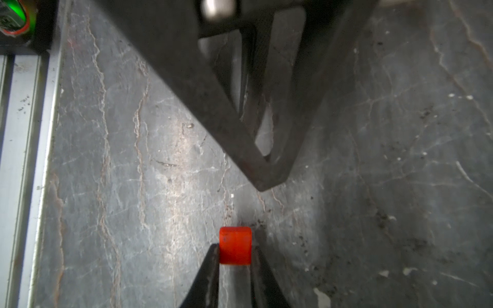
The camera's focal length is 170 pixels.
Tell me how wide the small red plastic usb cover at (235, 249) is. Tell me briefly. My estimate is 0.7 inches.
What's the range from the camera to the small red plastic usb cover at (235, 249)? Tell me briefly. Estimated at 3.6 inches.
